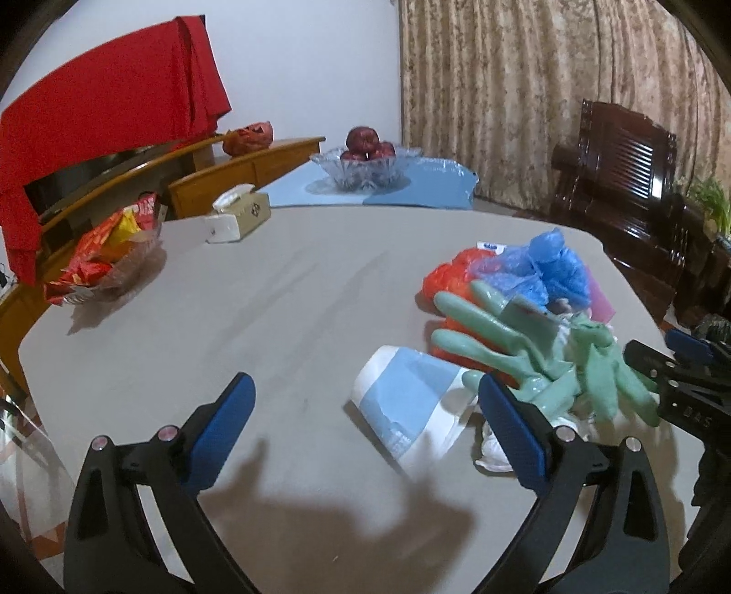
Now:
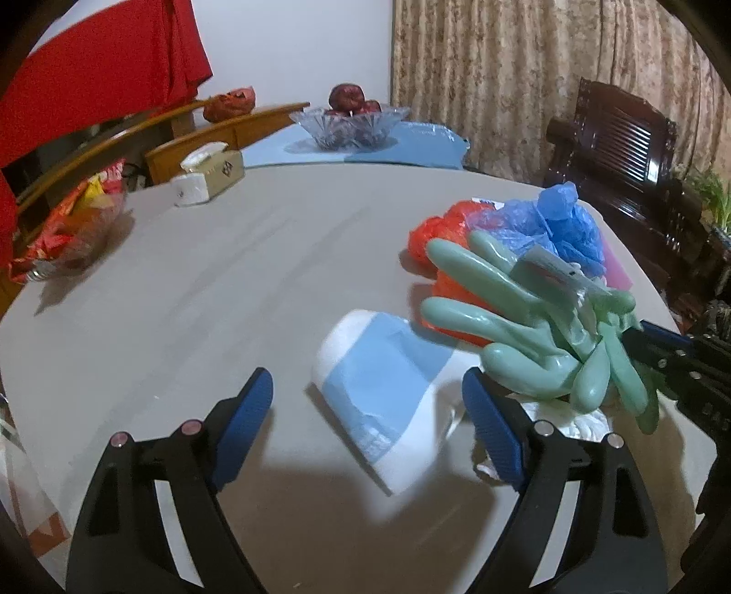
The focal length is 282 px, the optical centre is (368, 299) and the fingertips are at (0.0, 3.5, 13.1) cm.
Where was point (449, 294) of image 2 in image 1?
[454, 328]
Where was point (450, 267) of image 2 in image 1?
[453, 314]
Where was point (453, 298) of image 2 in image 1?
[457, 334]
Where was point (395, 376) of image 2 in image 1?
[413, 393]
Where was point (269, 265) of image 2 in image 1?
[305, 305]
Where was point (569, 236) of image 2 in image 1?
[557, 275]
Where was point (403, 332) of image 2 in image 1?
[419, 361]
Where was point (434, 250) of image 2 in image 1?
[441, 300]
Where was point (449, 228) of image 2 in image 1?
[456, 275]
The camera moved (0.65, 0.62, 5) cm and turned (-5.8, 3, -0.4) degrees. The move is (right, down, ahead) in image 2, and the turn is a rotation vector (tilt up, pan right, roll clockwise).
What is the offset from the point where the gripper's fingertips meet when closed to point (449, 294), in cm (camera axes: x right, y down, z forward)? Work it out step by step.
Same point in image 1: (454, 328)
Lens distortion: too large to triangulate
Depth ≈ 16.9 cm
Right of the camera = (x − centre x) × depth ÷ focal length = (449 − 368) × 16.9 ÷ 282 = 4.9 cm
Down from the camera = (y − centre y) × depth ÷ focal length = (294 − 299) × 16.9 ÷ 282 = -0.3 cm
From the fingertips = (right, down, depth) − fingertips = (4.9, -0.3, 16.9) − (0.0, 3.5, 13.1) = (4.9, -3.8, 3.8) cm
Between the fingers? no
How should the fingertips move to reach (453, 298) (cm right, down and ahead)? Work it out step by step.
Same point in image 1: (457, 334)
Lens distortion: too large to triangulate
Depth ≈ 16.6 cm
Right of the camera ≈ 5.2 cm
Down from the camera ≈ -0.1 cm
From the fingertips = (right, down, depth) − fingertips = (5.2, -0.1, 16.6) − (0.0, 3.5, 13.1) = (5.2, -3.6, 3.5) cm
Between the fingers? no
